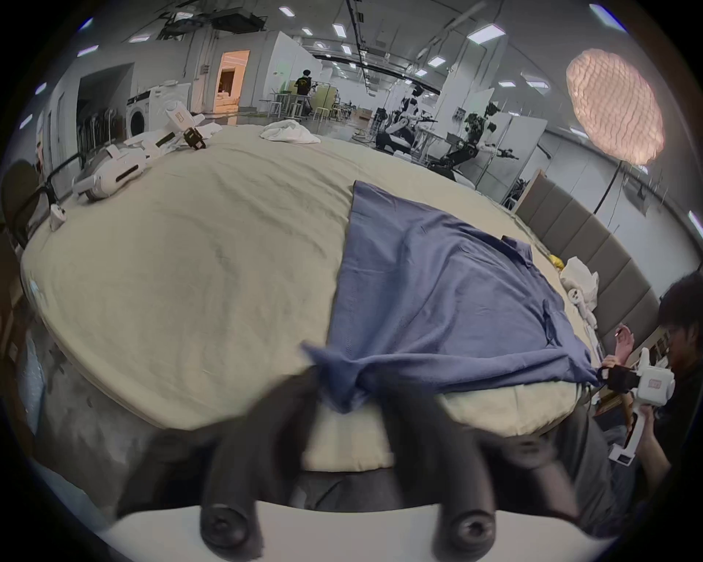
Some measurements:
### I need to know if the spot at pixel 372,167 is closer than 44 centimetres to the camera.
Nope

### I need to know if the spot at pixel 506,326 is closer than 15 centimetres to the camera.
Nope

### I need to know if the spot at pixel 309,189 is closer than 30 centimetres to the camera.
Nope

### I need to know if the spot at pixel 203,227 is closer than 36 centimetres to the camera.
Yep

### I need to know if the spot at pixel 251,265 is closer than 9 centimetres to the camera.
Nope

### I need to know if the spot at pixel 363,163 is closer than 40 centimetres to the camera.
Nope

